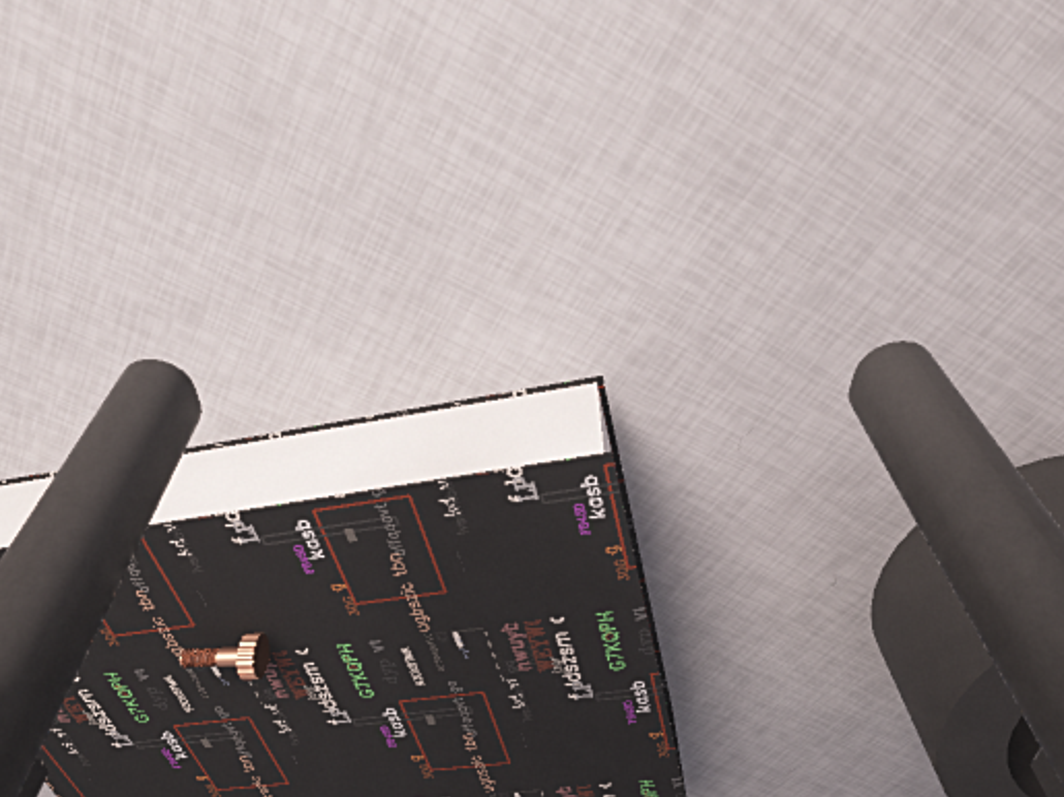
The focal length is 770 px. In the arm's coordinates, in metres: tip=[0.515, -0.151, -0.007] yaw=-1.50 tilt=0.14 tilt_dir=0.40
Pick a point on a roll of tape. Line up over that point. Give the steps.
Roll of tape: pixel (955, 659)
Where the gripper would land: (531, 216)
Offset right in the picture ~ 0.110 m
Offset up in the picture ~ -0.109 m
Picture right, in the arm's axes = (cos(yaw), sin(yaw)) = (cos(-1.50), sin(-1.50)) = (0.071, -0.997)
Picture up, in the arm's axes = (-sin(yaw), cos(yaw)) = (0.997, 0.071)
Move = offset right * picture right + offset up * picture up = 0.110 * (0.071, -0.997) + (-0.109) * (0.997, 0.071) = (-0.101, -0.117) m
Target = tip + move = (0.515, -0.151) + (-0.101, -0.117) = (0.414, -0.268) m
Length of the move = sqrt((-0.101)**2 + (-0.117)**2) = 0.155 m
Lined up to begin with (within 0.02 m)? 0.155 >= 0.02, so no
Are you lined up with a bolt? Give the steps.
Bolt: pixel (244, 657)
Where the gripper would land: (531, 216)
Offset right in the picture ~ -0.079 m
Offset up in the picture ~ -0.108 m
Picture right, in the arm's axes = (cos(yaw), sin(yaw)) = (cos(-1.50), sin(-1.50)) = (0.071, -0.997)
Picture up, in the arm's axes = (-sin(yaw), cos(yaw)) = (0.997, 0.071)
Move = offset right * picture right + offset up * picture up = -0.079 * (0.071, -0.997) + (-0.108) * (0.997, 0.071) = (-0.113, 0.071) m
Target = tip + move = (0.515, -0.151) + (-0.113, 0.071) = (0.402, -0.080) m
Length of the move = sqrt((-0.113)**2 + 0.071**2) = 0.133 m
Lined up (within 0.02 m)? 0.133 >= 0.02, so no
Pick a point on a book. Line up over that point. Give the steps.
Book: pixel (377, 620)
Where the gripper would land: (531, 216)
Offset right in the picture ~ -0.043 m
Offset up in the picture ~ -0.103 m
Picture right, in the arm's axes = (cos(yaw), sin(yaw)) = (cos(-1.50), sin(-1.50)) = (0.071, -0.997)
Picture up, in the arm's axes = (-sin(yaw), cos(yaw)) = (0.997, 0.071)
Move = offset right * picture right + offset up * picture up = -0.043 * (0.071, -0.997) + (-0.103) * (0.997, 0.071) = (-0.106, 0.036) m
Target = tip + move = (0.515, -0.151) + (-0.106, 0.036) = (0.409, -0.115) m
Length of the move = sqrt((-0.106)**2 + 0.036**2) = 0.112 m
Lined up to begin with (within 0.02 m)? 0.112 >= 0.02, so no
